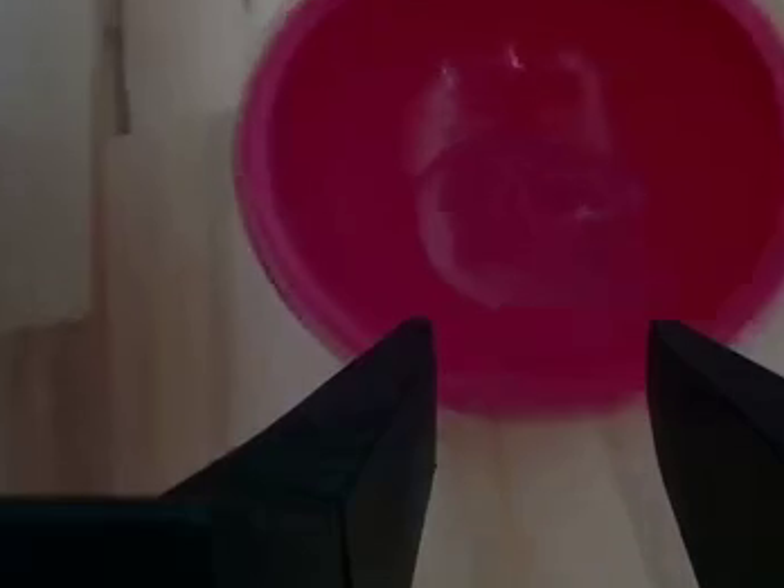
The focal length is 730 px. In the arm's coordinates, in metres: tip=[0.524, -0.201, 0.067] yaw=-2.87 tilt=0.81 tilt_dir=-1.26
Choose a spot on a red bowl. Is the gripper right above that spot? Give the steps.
Red bowl: pixel (526, 176)
Spot straight below the gripper: (536, 376)
Gap right in the image ≈ 0.001 m
Gap up in the image ≈ 0.061 m
Image right, in the arm's axes = (cos(yaw), sin(yaw)) = (cos(-2.87), sin(-2.87)) = (-0.963, -0.268)
Image up, in the arm's axes = (-sin(yaw), cos(yaw)) = (0.268, -0.963)
Move = gap right × image right + gap up × image up = 0.001 × (-0.963, -0.268) + 0.061 × (0.268, -0.963) = (0.015, -0.059) m
Goal = tip + move = (0.524, -0.201) + (0.015, -0.059) = (0.539, -0.260) m
Length of the move = √(0.015² + (-0.059)²) = 0.061 m
Lined up (within 0.02 m)? 0.061 ≥ 0.02, so no
